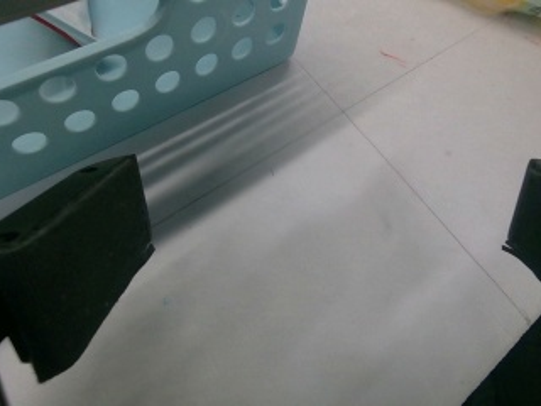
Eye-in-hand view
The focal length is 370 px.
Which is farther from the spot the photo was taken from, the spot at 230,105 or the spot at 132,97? the spot at 230,105
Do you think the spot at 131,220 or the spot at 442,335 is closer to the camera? the spot at 131,220
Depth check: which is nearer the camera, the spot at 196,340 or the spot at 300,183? the spot at 196,340
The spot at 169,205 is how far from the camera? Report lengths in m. 0.134 metres
